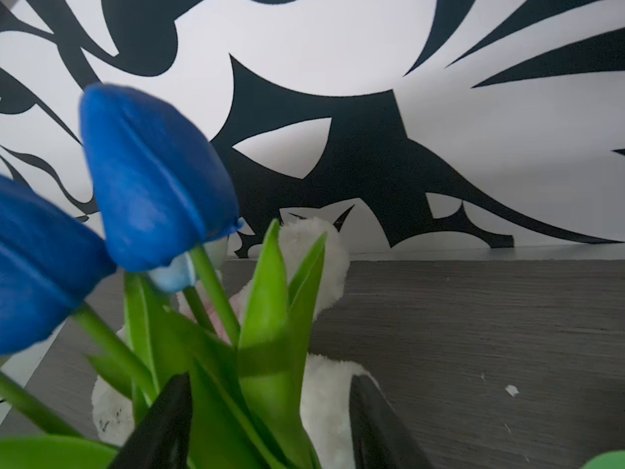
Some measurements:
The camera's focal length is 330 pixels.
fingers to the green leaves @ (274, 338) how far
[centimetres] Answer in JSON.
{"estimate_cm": 1.3}
